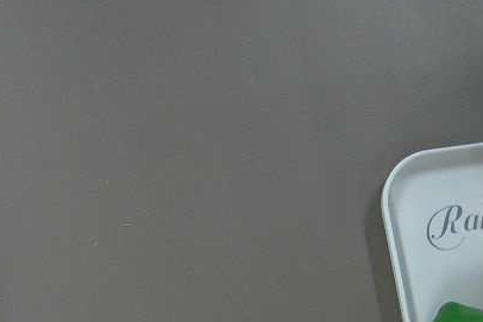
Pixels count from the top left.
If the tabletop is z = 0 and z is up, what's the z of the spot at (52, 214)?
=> It's 0 mm up.
